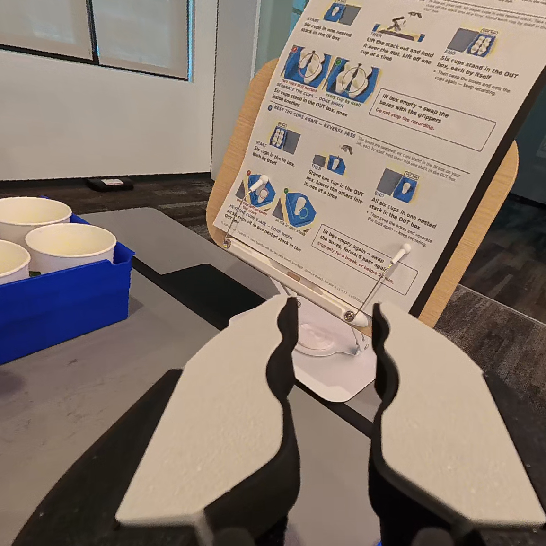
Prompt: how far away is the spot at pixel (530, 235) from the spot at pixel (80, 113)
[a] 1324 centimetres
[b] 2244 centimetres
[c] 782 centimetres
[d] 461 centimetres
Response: d

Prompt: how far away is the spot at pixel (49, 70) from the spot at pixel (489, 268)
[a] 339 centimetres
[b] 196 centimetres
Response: a

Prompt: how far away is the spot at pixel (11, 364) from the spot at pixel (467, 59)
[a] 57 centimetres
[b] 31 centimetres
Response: a

